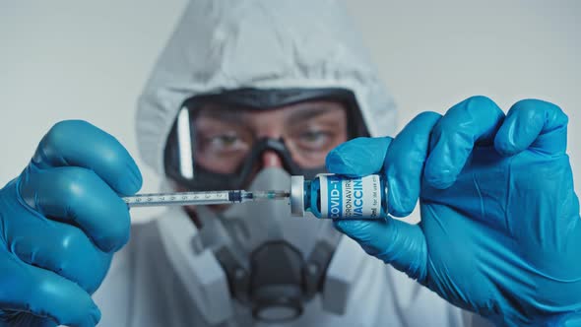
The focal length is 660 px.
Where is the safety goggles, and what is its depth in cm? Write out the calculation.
Position in the image: (255, 132)
Endpoints: (164, 154), (359, 114)
Apparent size = √((359 - 164)² + (154 - 114)²) = 199 px
Physical size ≈ 19.2 cm
Distance = focal length · physical size / apparent size = 660 · 19.2 / 199 = 63.7 cm
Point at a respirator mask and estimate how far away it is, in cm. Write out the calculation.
Position in the image: (261, 227)
Endpoints: (229, 93), (289, 319)
Apparent size = √((289 - 229)² + (319 - 93)²) = 234 px
Physical size ≈ 22.1 cm
Distance = focal length · physical size / apparent size = 660 · 22.1 / 234 = 62.3 cm
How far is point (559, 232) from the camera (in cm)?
45.4
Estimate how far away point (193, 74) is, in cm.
63.5
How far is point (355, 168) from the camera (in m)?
0.441
